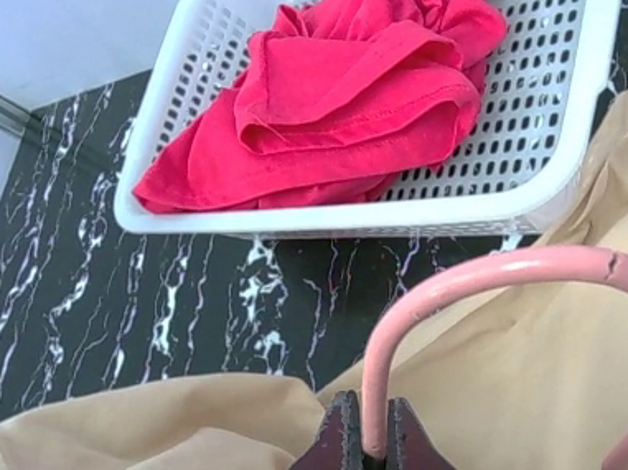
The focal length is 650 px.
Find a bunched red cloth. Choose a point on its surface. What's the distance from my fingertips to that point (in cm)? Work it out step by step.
Where the fingertips would meet: pixel (376, 409), depth ≈ 14.9 cm
Bunched red cloth: pixel (328, 88), depth ≈ 41.4 cm
Ahead = object depth - fingertip depth = 41.4 - 14.9 = 26.5 cm
Right of the fingertips ≈ -3.4 cm
Down from the fingertips ≈ -17.2 cm
Total distance = √(ahead² + right² + down²) = √(26.5² + (-3.4)² + (-17.2)²) = 31.8 cm
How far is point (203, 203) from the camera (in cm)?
42.1
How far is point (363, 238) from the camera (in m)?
0.473
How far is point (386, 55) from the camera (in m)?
0.396
